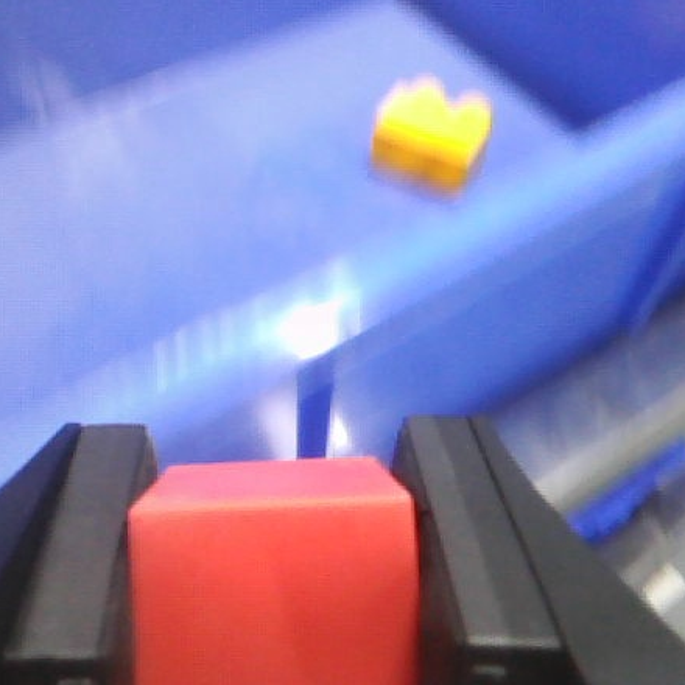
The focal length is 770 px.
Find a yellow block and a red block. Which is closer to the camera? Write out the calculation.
Yellow block: pixel (428, 139), depth ≈ 44.0 cm
Red block: pixel (273, 569), depth ≈ 9.3 cm
Comparison: 9.3 < 44.0
Closer to the camera: red block
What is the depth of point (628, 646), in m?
0.07
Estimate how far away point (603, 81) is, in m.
0.48
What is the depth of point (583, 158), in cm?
22.2
